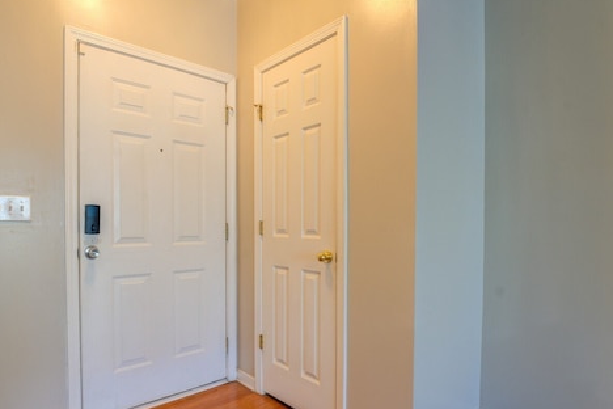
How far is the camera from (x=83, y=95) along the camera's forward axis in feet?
5.69

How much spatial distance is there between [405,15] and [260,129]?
3.33 ft

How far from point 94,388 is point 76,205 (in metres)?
1.01

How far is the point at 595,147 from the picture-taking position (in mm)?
1705

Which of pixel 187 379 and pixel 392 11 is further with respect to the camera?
pixel 187 379

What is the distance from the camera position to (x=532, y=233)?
1851 millimetres

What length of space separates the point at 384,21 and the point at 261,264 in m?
1.46

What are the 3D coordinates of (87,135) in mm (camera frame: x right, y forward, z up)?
(-1185, 1731, 368)

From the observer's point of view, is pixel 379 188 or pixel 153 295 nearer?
pixel 379 188

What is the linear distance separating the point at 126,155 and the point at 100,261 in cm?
62

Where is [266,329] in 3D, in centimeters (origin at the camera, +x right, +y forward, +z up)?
(-26, 211, -81)

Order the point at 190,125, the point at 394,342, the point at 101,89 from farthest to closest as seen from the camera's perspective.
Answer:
the point at 190,125 > the point at 101,89 > the point at 394,342

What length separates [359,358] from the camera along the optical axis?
1634 millimetres

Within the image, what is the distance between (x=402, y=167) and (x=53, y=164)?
1.70 metres

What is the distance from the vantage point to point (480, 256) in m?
1.97

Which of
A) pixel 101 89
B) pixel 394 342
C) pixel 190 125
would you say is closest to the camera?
pixel 394 342

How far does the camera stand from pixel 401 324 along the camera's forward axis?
1.49 meters

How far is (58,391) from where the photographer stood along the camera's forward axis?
1.55m

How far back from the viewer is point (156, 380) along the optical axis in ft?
6.27

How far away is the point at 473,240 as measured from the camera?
192cm

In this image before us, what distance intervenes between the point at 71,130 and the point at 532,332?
2.59m

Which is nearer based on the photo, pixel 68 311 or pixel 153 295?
pixel 68 311

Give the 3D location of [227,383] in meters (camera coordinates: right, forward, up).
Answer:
(-0.56, 2.23, -1.25)
